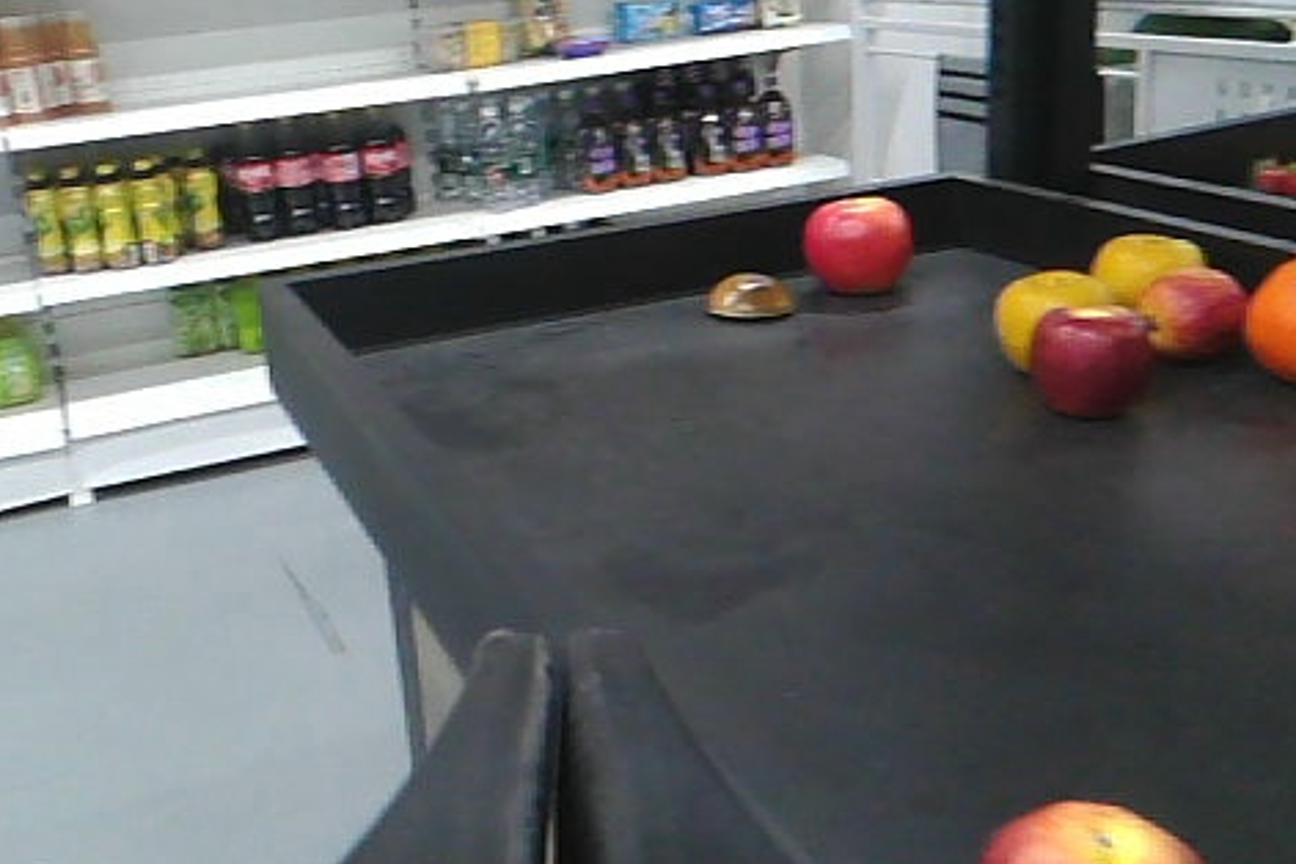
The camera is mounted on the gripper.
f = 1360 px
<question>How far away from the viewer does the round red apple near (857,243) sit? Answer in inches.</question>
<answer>47.3in.</answer>
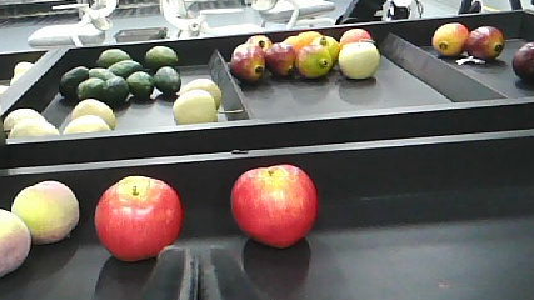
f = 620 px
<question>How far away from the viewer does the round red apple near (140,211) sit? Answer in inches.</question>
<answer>26.4in.</answer>
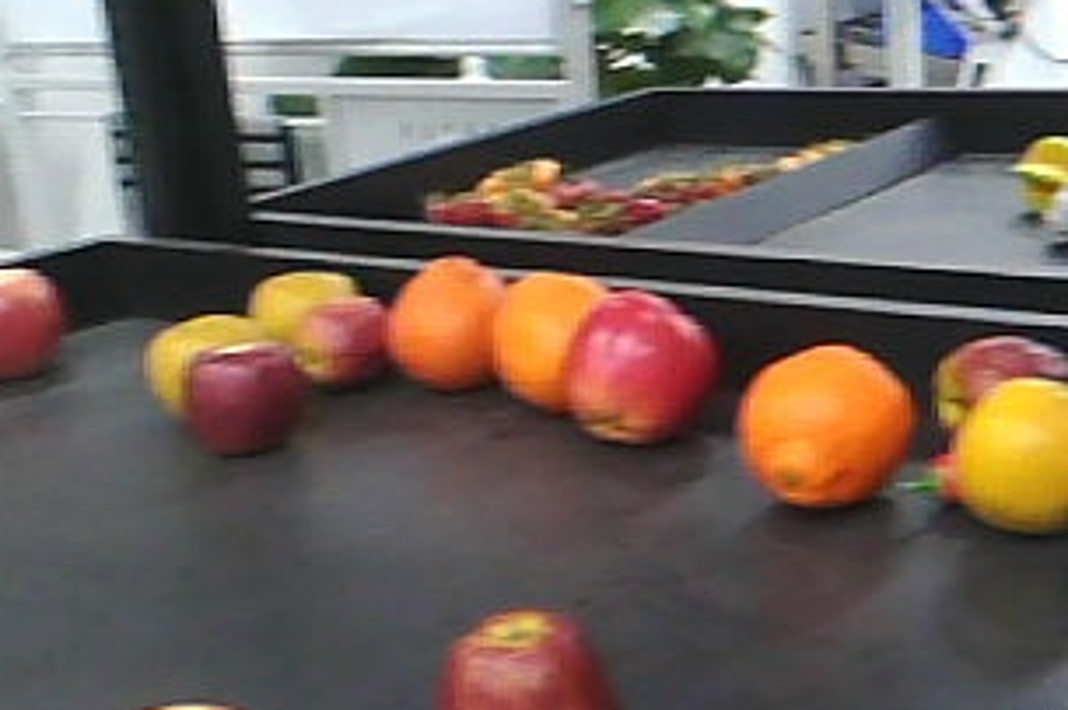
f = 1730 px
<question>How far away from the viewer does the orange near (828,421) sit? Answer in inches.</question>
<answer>37.0in.</answer>
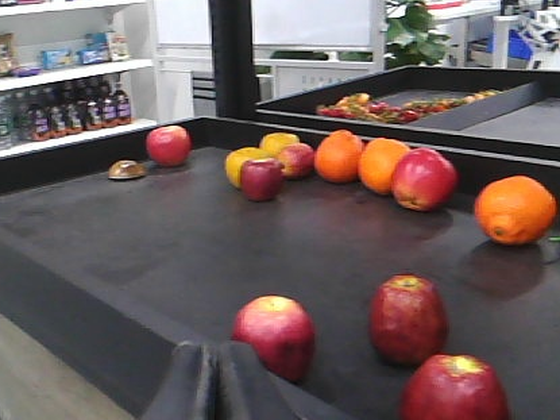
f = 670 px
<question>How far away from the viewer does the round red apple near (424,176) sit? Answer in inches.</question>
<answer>40.1in.</answer>
